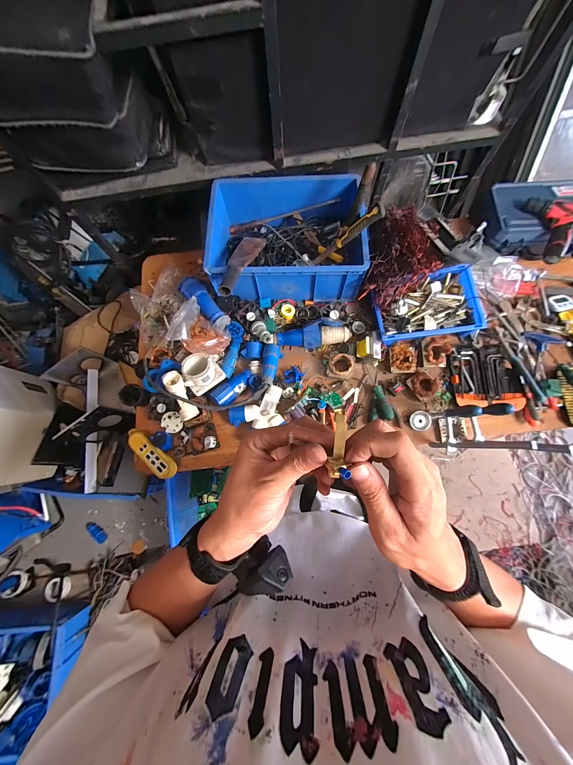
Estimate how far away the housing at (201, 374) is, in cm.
76.5
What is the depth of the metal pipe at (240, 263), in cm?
78.6
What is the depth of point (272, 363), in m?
0.793
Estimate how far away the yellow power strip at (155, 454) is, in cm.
78.3
